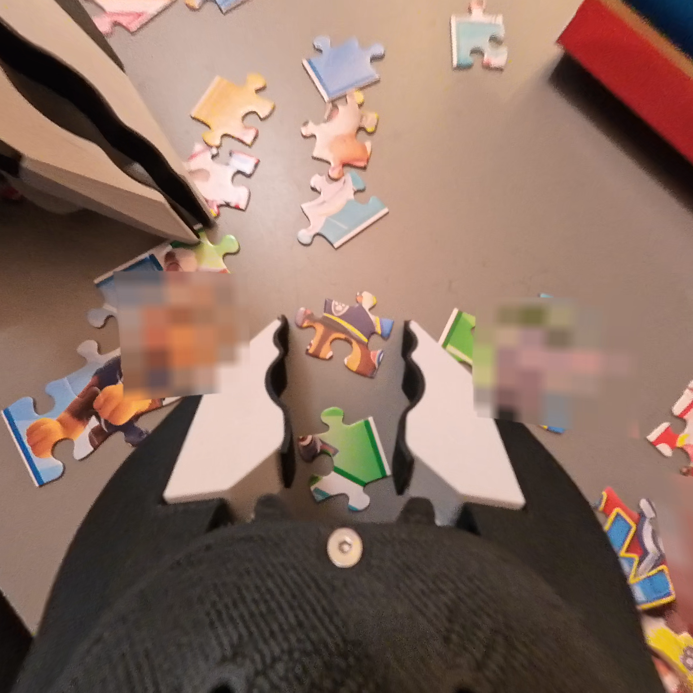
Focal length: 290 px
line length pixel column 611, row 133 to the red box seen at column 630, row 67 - 3 centimetres
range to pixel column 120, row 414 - 15 centimetres
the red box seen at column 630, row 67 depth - 16 centimetres
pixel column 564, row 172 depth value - 17 centimetres
